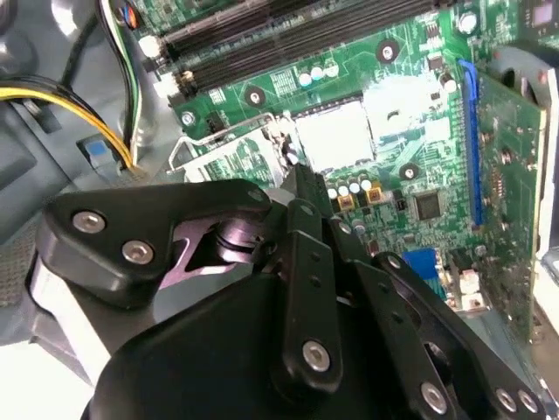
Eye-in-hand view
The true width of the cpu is 3.9cm.
